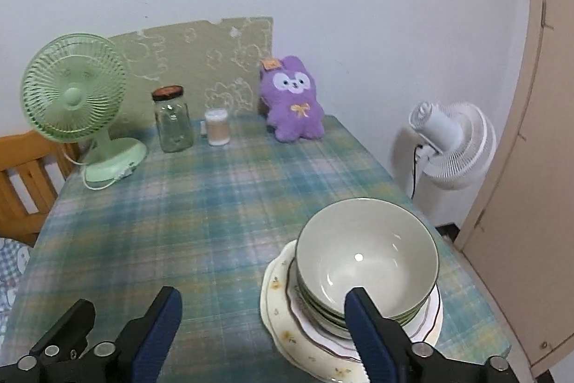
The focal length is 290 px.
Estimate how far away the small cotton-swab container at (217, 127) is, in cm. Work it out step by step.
Real size ≈ 8.7 cm
Opposite edges: (215, 108), (218, 146)
Apparent size = √((218 - 215)² + (146 - 108)²) = 38 px
Distance = focal length × real size / apparent size = 290 × 8.7 / 38 = 66.4 cm
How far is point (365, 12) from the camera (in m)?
0.588
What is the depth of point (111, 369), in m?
0.065
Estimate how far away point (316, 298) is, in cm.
20.8
